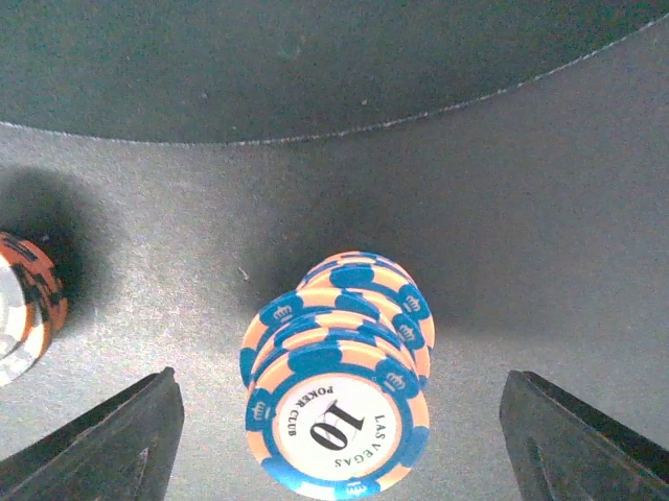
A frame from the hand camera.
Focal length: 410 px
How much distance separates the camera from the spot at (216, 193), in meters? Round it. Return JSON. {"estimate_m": 0.11}
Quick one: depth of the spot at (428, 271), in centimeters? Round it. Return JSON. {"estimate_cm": 12}
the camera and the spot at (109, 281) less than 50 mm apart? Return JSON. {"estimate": false}
